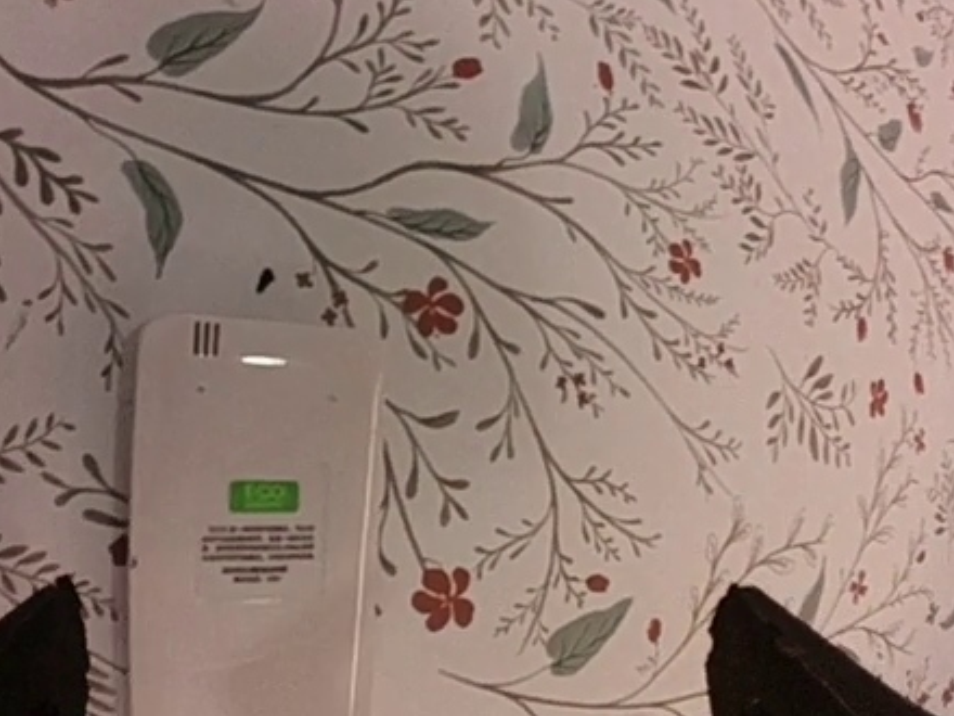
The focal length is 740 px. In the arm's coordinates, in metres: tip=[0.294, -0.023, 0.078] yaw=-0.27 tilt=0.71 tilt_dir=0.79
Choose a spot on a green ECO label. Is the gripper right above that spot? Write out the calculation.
Green ECO label: at (252, 495)
Spot straight below the gripper: (290, 550)
Offset right in the picture ≈ -0.008 m
Offset up in the picture ≈ 0.012 m
Picture right, in the arm's axes = (cos(yaw), sin(yaw)) = (cos(-0.27), sin(-0.27)) = (0.964, -0.267)
Picture up, in the arm's axes = (-sin(yaw), cos(yaw)) = (0.267, 0.964)
Move = offset right · picture right + offset up · picture up = -0.008 · (0.964, -0.267) + 0.012 · (0.267, 0.964) = (-0.005, 0.014) m
Goal = tip + move = (0.294, -0.023) + (-0.005, 0.014) = (0.289, -0.009) m
Length of the move = √((-0.005)² + 0.014²) = 0.015 m
Lined up (within 0.02 m)? 0.015 < 0.02, so yes
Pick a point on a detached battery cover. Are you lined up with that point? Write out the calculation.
Detached battery cover: at (256, 413)
Spot straight below the gripper: (290, 550)
Offset right in the picture ≈ -0.007 m
Offset up in the picture ≈ 0.029 m
Picture right, in the arm's axes = (cos(yaw), sin(yaw)) = (cos(-0.27), sin(-0.27)) = (0.964, -0.267)
Picture up, in the arm's axes = (-sin(yaw), cos(yaw)) = (0.267, 0.964)
Move = offset right · picture right + offset up · picture up = -0.007 · (0.964, -0.267) + 0.029 · (0.267, 0.964) = (0.001, 0.030) m
Goal = tip + move = (0.294, -0.023) + (0.001, 0.030) = (0.295, 0.007) m
Length of the move = √(0.001² + 0.030²) = 0.030 m
Lined up (within 0.02 m)? 0.030 ≥ 0.02, so no
